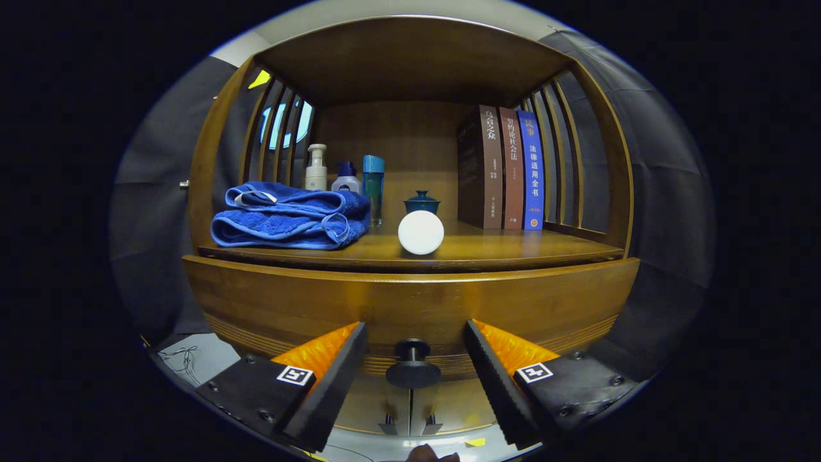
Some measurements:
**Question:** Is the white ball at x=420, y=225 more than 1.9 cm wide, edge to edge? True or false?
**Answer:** true

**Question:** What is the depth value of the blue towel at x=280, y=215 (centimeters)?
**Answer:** 17.8 cm

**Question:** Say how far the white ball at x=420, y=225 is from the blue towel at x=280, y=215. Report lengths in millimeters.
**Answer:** 140 mm

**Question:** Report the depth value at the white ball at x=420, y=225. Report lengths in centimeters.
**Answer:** 15.9 cm

